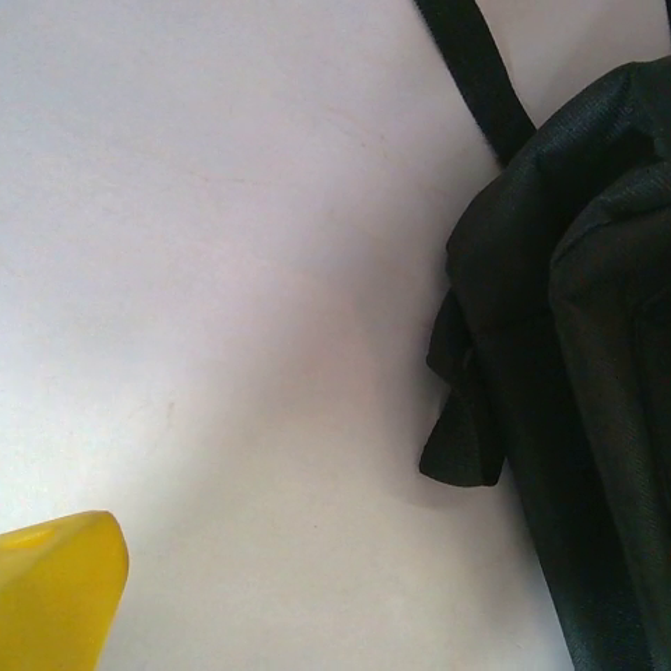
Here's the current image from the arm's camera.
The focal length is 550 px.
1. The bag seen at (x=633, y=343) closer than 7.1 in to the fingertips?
yes
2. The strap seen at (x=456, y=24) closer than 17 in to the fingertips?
yes
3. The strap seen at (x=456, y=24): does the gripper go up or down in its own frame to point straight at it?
up
